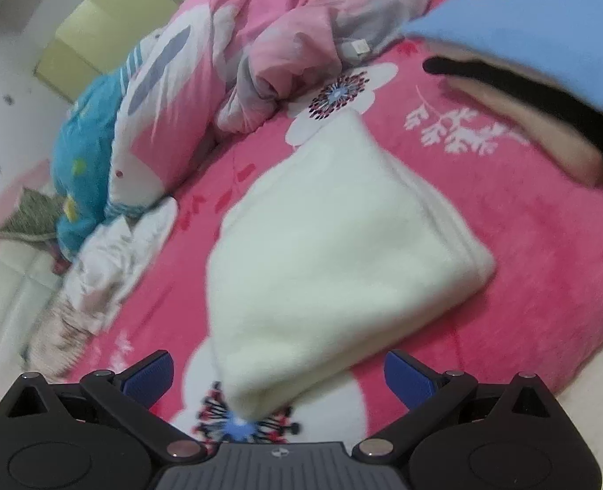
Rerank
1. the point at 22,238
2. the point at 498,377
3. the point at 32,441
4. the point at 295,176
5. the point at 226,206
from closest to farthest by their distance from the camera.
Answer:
the point at 32,441 < the point at 498,377 < the point at 295,176 < the point at 226,206 < the point at 22,238

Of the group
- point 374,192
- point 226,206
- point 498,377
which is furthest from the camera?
point 226,206

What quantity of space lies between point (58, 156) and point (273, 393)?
927 millimetres

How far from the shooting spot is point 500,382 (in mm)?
157

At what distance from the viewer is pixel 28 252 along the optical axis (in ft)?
3.368

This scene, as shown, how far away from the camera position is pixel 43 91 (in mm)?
1602

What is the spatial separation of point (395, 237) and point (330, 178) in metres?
0.094

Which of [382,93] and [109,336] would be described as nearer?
[382,93]

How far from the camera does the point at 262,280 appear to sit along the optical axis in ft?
0.834

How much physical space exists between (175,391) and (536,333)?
36.7cm

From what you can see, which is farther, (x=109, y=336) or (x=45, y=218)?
(x=45, y=218)

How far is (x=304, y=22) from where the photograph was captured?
1.716 feet

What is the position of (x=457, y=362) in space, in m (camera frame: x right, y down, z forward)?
(0.099, 0.071, 0.181)

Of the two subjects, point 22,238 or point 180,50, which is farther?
point 22,238

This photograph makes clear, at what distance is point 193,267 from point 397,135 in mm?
357

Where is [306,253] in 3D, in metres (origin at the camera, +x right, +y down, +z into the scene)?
(0.004, 0.006, 0.240)

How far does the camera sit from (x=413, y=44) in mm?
499

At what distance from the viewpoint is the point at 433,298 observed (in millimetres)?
184

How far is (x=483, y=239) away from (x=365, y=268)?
96 millimetres

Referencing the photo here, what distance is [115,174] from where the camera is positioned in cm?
69.6

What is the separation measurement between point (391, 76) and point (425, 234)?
0.394 m

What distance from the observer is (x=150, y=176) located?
2.377ft

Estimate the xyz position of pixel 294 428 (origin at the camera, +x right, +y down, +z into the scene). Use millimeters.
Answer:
(-3, 139, 225)
